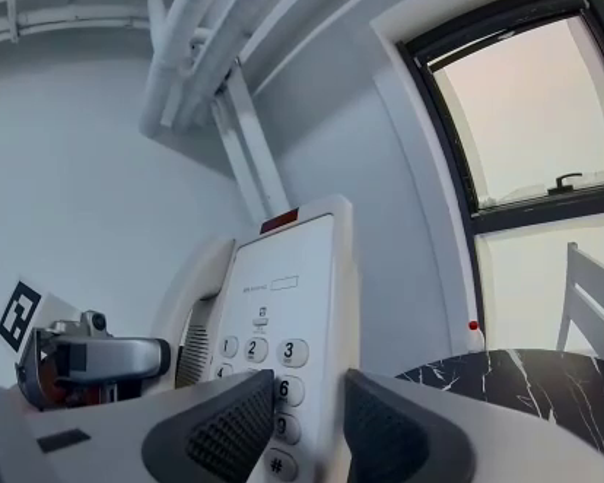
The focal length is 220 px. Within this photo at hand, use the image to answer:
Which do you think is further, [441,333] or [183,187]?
[183,187]

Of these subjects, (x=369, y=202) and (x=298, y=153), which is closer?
(x=369, y=202)

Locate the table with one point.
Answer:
[574,387]

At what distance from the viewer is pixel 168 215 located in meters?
1.155

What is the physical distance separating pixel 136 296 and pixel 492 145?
183.7 centimetres

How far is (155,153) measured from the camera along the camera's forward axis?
1167 millimetres

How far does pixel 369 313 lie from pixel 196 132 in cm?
157.5

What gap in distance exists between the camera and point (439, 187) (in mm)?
708

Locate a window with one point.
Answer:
(559, 149)

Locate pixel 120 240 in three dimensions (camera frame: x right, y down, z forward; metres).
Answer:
(-0.926, -0.027, 0.964)

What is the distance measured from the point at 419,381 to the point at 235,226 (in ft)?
4.234

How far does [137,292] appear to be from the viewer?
0.962 metres

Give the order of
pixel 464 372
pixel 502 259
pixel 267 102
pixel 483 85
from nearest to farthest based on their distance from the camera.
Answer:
1. pixel 464 372
2. pixel 483 85
3. pixel 502 259
4. pixel 267 102

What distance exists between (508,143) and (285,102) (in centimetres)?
108.4

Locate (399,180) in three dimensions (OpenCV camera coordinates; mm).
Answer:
(374, -245, 809)

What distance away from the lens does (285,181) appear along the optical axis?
1.241 metres

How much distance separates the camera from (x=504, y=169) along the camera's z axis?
2.494 ft

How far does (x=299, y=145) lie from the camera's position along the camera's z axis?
43.04 inches

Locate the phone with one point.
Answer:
(282, 323)

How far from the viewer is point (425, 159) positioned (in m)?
0.715
